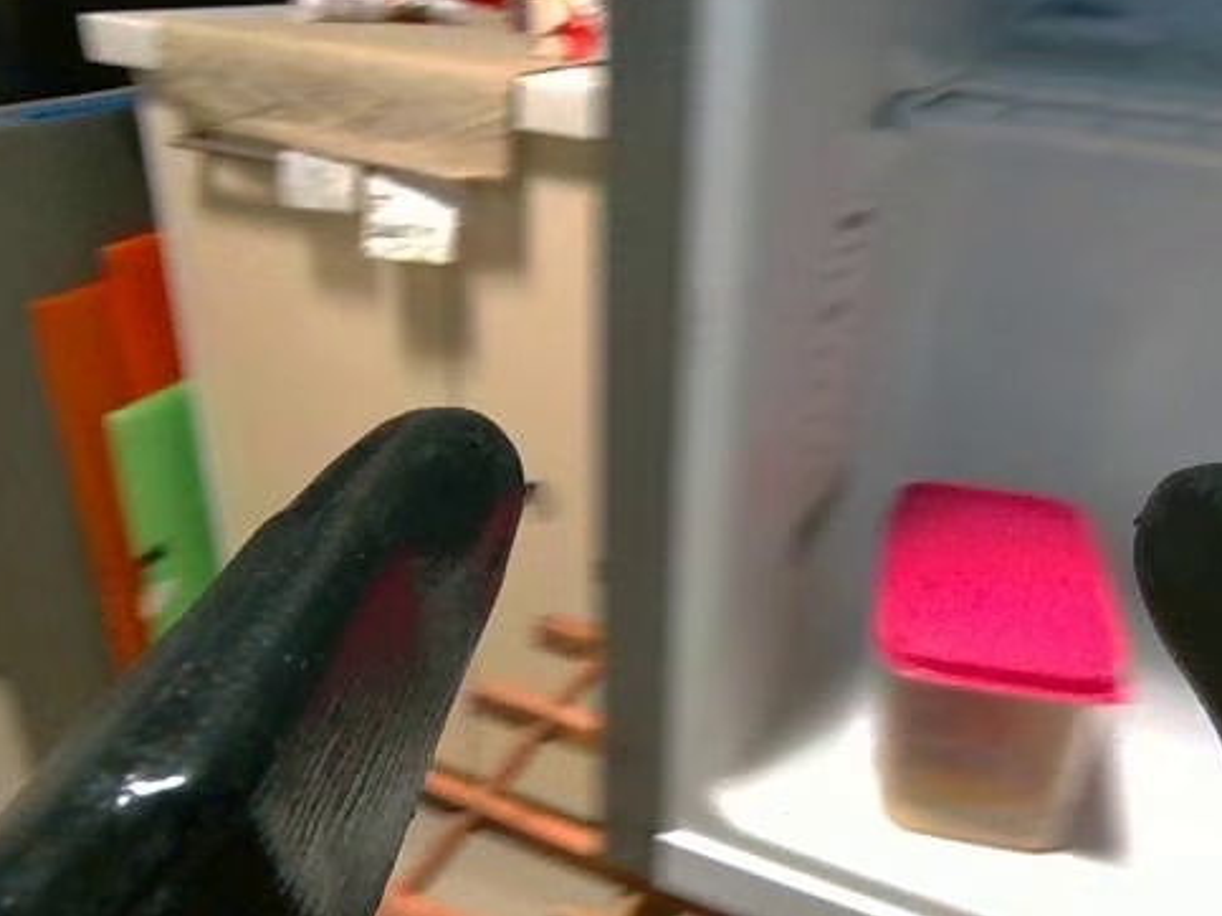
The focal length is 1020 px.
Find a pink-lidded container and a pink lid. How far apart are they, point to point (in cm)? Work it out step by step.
Pink-lidded container: at (998, 631), depth ≈ 26.6 cm
Pink lid: at (993, 575), depth ≈ 28.6 cm
Gap across the image ≈ 1.2 cm
Depth gap = 28.6 - 26.6 = 2.0 cm
Straight-line distance = √(gap across the image² + depth gap²) = √(1.2² + 2.0²) = 2.3 cm
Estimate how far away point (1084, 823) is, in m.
0.289
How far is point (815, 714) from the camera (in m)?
0.317
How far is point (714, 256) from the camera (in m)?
0.222
